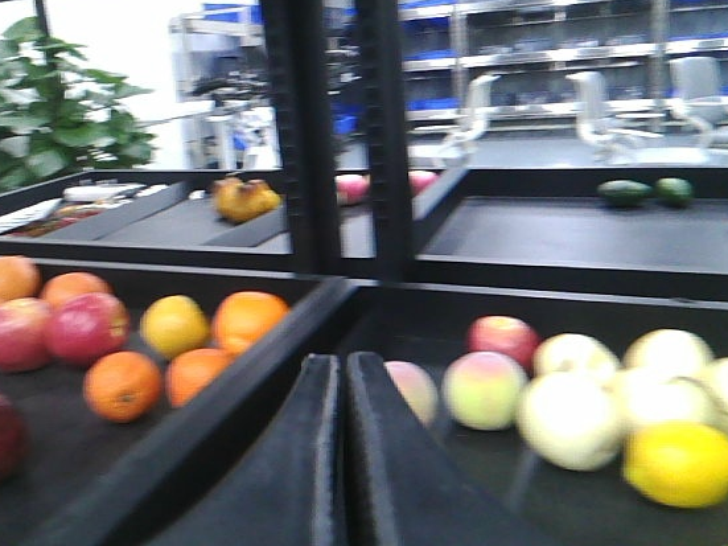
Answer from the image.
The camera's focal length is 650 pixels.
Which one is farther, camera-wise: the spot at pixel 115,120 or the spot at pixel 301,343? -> the spot at pixel 115,120
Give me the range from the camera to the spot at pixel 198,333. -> about 832 mm
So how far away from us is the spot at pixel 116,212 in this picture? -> about 1567 mm
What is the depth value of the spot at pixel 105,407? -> about 684 mm
